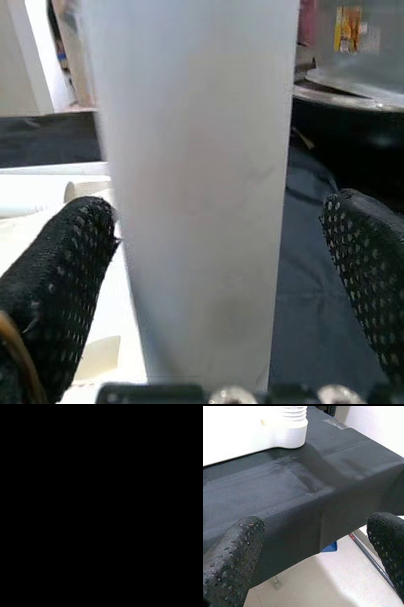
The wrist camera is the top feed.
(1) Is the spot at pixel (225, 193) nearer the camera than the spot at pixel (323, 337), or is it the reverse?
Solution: The spot at pixel (225, 193), I think.
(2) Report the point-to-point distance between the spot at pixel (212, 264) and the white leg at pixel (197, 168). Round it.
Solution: About 1 inch apart.
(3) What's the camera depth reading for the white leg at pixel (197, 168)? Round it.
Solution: Looks like 3 inches.
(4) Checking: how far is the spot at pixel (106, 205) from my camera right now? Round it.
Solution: The depth is 4 inches.
